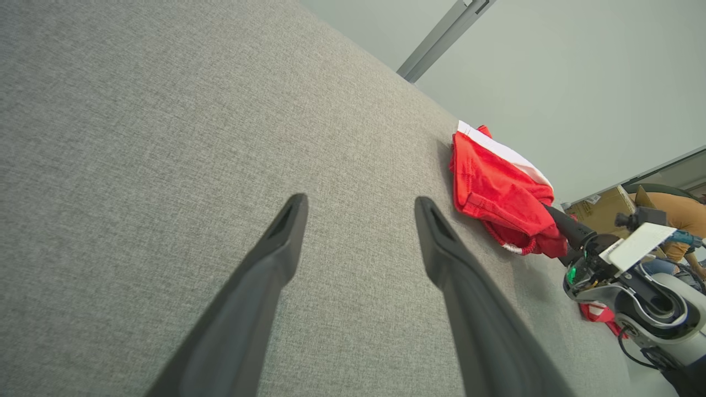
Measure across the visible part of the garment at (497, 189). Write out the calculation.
Physical span ≈ 17.6 cm
Edges: (452, 153), (567, 245)
Apparent span = √((567 - 452)² + (245 - 153)²) = 147 px
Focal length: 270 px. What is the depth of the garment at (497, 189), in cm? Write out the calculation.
Depth = focal length × physical span / apparent span = 270 × 17.6 / 147 = 32.3 cm
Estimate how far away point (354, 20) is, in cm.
61.4
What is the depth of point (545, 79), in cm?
69.1
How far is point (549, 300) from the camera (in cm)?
34.4
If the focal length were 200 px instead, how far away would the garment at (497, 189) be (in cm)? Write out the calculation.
Depth = focal length × physical span / apparent span = 200 × 17.6 / 147 = 23.9 cm
